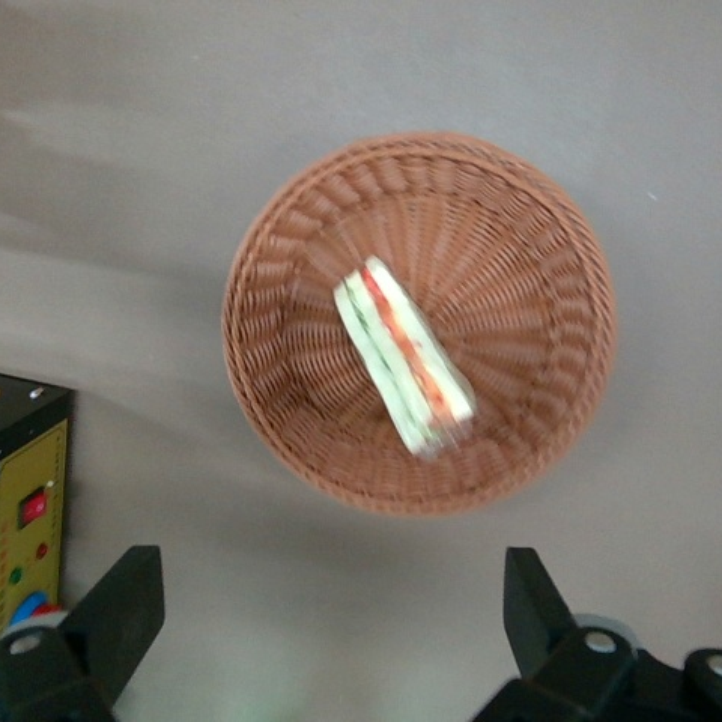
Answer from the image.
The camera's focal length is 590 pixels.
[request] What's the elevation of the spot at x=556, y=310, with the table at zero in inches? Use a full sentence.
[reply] Measured up from the table, the spot at x=556, y=310 is at 0.7 in.
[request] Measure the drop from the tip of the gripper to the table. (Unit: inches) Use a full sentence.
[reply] To bring its tips level with the table, the hand must descend 13.3 in.
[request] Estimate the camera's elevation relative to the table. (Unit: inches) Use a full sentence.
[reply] The camera is 18.9 in above the table.
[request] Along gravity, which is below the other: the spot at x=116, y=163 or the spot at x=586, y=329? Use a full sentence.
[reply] Of the spot at x=116, y=163 and the spot at x=586, y=329, the spot at x=116, y=163 is lower.
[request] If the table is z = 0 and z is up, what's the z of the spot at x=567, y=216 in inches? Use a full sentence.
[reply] Relative to the table, the height of the spot at x=567, y=216 is 2.1 in.
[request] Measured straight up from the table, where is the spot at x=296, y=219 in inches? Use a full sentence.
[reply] Measured up from the table, the spot at x=296, y=219 is at 1.3 in.
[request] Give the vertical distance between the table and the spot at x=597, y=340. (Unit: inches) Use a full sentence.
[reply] The spot at x=597, y=340 is 2.1 in above the table.
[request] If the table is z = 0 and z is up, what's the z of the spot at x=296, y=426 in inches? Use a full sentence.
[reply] Measured up from the table, the spot at x=296, y=426 is at 1.2 in.
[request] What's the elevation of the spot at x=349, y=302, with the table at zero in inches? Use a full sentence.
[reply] Measured up from the table, the spot at x=349, y=302 is at 1.6 in.
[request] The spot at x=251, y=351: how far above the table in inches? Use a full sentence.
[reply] The spot at x=251, y=351 is 1.6 in above the table.
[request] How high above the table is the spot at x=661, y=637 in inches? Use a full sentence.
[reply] The spot at x=661, y=637 is 0.0 in above the table.
